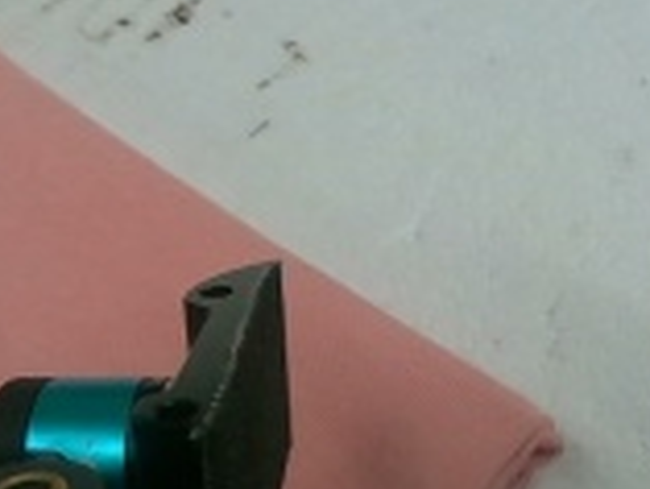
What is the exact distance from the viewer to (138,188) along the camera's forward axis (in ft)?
0.56

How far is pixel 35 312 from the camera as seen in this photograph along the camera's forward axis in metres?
0.16

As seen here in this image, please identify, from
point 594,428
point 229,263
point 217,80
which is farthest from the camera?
point 217,80

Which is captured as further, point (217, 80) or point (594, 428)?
point (217, 80)

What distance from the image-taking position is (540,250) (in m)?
0.15

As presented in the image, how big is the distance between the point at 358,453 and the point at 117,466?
2.04 inches

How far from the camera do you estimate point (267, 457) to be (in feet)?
0.30

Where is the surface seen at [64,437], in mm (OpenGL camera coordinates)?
(-23, -17, -80)

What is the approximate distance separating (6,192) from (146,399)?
112 mm

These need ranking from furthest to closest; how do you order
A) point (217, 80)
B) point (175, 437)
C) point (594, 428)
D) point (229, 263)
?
point (217, 80)
point (229, 263)
point (594, 428)
point (175, 437)

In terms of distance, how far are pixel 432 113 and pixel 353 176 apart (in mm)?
21

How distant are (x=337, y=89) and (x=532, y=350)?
0.235 feet

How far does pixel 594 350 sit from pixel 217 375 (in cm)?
7.7

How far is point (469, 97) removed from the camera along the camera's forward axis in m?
0.17

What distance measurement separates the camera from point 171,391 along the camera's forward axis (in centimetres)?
7.8

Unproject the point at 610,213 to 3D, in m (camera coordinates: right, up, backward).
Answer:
(0.049, 0.005, -0.151)

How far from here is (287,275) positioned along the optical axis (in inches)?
5.99

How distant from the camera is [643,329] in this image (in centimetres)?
13.6

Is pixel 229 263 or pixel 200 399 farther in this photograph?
pixel 229 263

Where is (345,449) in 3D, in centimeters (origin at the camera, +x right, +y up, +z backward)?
(0.3, -2.9, -12.4)

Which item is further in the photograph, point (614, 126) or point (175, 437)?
point (614, 126)

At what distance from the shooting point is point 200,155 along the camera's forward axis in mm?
180
